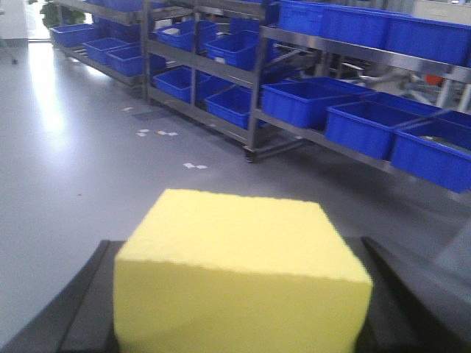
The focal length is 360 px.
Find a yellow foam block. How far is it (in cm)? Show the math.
Location: (221, 273)
Edges: (115, 271), (365, 271)
Size in pixels = 365 - 115 = 250 px
Real size ~ 5.5 cm
Distance = focal length * real size / size in pixels = 360 * 5.5 / 250 = 7.9 cm
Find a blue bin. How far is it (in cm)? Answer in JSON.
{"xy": [442, 163], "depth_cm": 147.9}
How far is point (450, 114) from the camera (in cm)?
192.1
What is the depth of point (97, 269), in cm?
9.8
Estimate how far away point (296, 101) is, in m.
2.011
